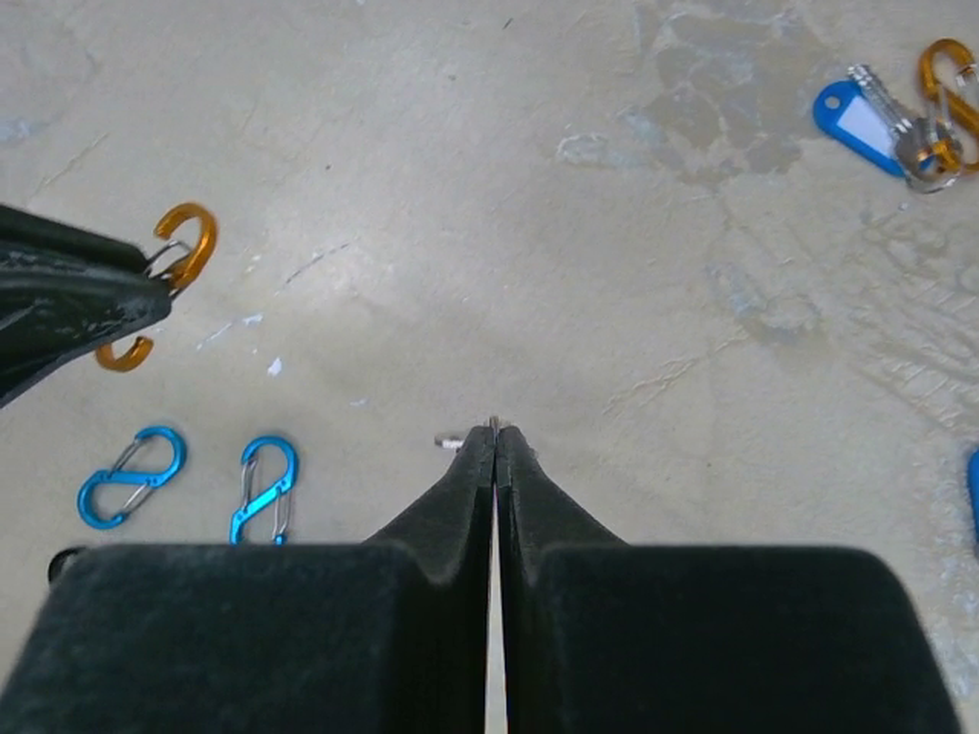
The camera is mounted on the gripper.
<question>How wide should I open the fingers to get around the glossy blue S-shaped metal clip at column 117, row 474? Report lengths in centimeters.</question>
<answer>2.0 centimetres</answer>
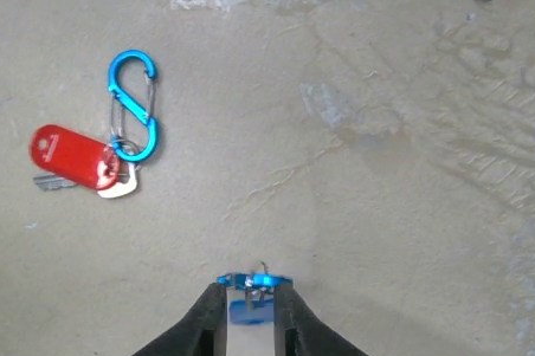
<question>How wide should I open the fingers to get around the red-tagged key at column 64, row 153? Report lengths in centimeters.</question>
<answer>2.1 centimetres</answer>
